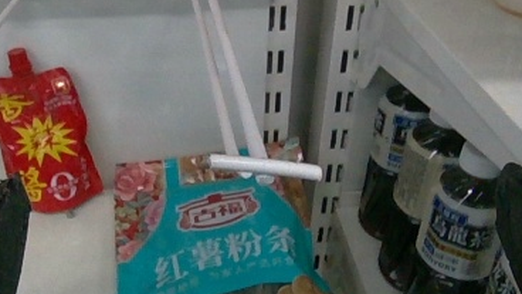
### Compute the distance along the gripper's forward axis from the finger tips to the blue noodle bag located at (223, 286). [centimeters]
23.3 cm

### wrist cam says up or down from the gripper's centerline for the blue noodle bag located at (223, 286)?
down

